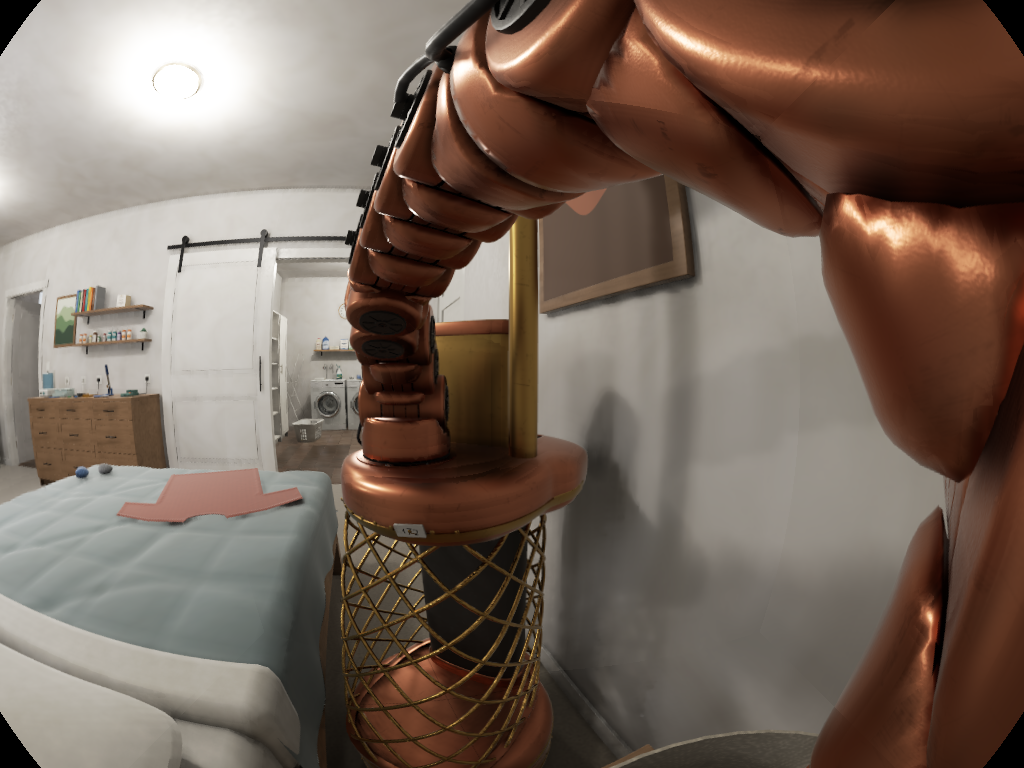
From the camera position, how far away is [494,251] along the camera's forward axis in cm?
148.6

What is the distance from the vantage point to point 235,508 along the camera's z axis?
38.37 inches

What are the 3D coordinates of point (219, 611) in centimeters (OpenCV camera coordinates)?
(-59.7, 46.4, 47.4)

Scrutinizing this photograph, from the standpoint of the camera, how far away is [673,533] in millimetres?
592

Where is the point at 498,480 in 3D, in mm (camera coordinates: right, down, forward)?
(-19, 138, 512)

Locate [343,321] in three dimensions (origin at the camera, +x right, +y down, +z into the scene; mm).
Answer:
(-3091, -1147, 6177)

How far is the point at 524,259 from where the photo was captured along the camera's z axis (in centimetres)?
60.3

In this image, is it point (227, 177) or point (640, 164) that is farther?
point (227, 177)

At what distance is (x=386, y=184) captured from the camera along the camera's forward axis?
0.633 feet

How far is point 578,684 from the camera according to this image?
0.849m

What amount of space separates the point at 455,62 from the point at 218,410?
3.491 m

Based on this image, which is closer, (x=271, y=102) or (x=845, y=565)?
(x=845, y=565)

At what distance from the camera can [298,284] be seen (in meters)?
5.803

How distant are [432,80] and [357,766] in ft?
4.275

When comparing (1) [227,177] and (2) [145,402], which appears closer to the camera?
(2) [145,402]

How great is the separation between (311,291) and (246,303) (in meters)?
3.796

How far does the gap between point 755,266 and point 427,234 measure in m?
0.460

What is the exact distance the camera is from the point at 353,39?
113.7cm

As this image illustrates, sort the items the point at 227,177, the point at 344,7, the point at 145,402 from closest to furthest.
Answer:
the point at 344,7 → the point at 145,402 → the point at 227,177

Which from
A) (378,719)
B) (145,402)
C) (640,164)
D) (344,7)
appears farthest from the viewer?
(145,402)

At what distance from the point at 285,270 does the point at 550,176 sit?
670.6 centimetres

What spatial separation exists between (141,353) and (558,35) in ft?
13.290

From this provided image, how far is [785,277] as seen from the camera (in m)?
0.388
